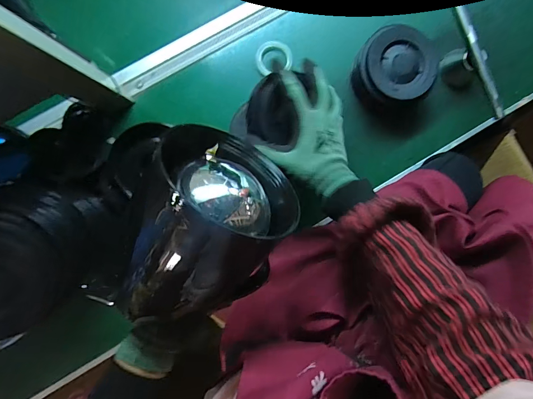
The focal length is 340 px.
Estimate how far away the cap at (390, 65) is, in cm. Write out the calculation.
Edges: (353, 66), (438, 66)
Actual span ≈ 13.3 cm
Apparent span = 438 − 353 = 85 px
Distance from the camera = focal length × actual span ÷ apparent span = 340 × 13.3 ÷ 85 = 53.2 cm
